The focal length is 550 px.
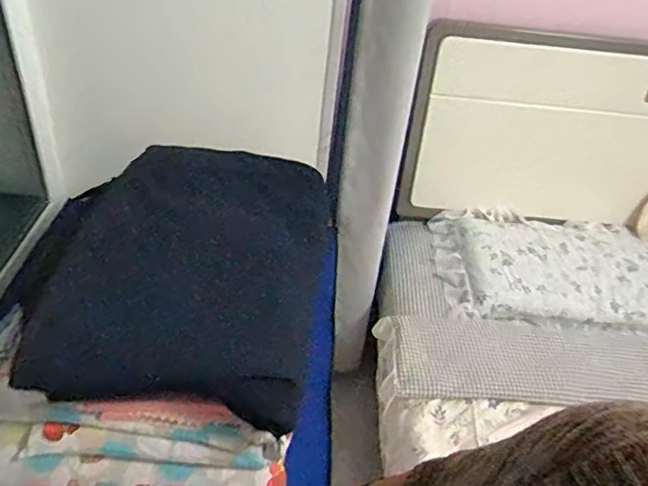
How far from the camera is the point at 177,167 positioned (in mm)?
1069

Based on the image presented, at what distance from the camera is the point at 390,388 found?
130.2 centimetres

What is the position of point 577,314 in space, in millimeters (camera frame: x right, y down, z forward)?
(675, 190, 1476)

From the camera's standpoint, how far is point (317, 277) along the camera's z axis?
3.841 feet

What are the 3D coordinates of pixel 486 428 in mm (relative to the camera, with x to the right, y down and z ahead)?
(356, 406, 1215)

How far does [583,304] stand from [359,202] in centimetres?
66.6

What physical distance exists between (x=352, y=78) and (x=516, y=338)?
0.784 metres

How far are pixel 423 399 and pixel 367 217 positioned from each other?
1.607 feet

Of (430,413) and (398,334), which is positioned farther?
(398,334)

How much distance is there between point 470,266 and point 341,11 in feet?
2.509

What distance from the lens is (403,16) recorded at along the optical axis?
1.163 meters

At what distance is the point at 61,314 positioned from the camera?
2.699 feet

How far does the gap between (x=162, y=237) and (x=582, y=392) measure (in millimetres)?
1071

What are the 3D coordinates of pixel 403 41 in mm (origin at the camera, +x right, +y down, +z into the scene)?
(174, -442, 1212)

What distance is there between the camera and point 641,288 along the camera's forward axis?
1.536 meters

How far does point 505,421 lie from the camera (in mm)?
1232

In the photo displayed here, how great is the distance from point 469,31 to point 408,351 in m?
0.872

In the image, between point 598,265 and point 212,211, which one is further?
point 598,265

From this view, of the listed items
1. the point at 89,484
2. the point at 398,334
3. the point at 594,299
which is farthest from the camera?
the point at 594,299

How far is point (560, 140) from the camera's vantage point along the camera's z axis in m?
1.804

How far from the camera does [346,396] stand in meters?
1.639

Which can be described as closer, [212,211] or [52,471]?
[52,471]

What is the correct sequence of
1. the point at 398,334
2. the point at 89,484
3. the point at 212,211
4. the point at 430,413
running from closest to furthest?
the point at 89,484, the point at 212,211, the point at 430,413, the point at 398,334
